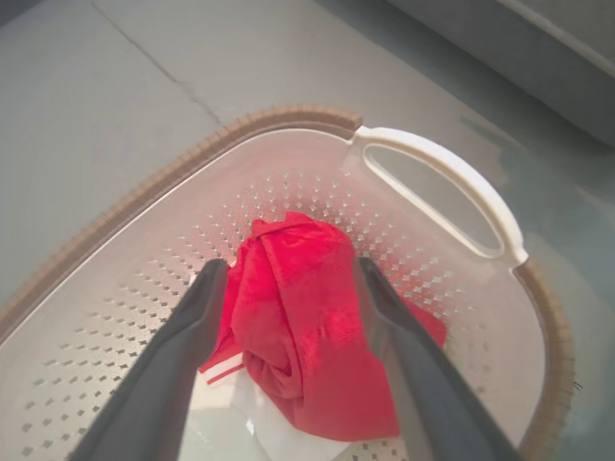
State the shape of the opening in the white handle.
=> The opening is an elongated oval.
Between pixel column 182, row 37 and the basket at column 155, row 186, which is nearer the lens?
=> the basket at column 155, row 186
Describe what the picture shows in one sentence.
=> Two dark gripper fingers reach over a white perforated basket with a tan rim, which holds a crumpled red cloth and sits on a grey surface.
